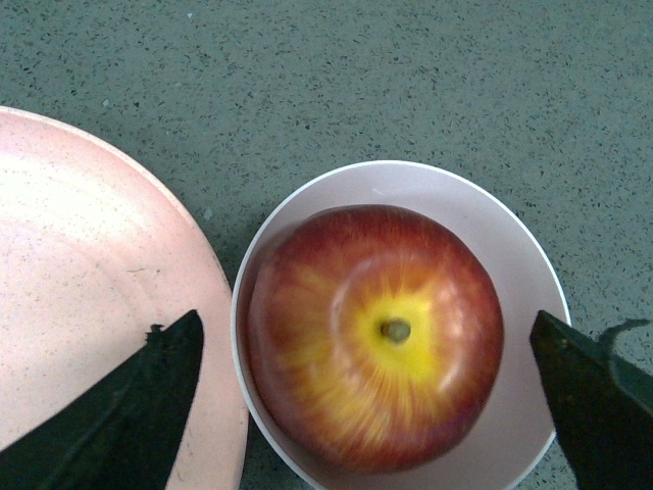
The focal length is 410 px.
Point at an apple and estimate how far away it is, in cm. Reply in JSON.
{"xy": [374, 322], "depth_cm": 10.3}
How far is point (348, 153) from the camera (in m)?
0.210
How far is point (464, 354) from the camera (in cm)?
10.4
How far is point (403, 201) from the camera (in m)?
0.160
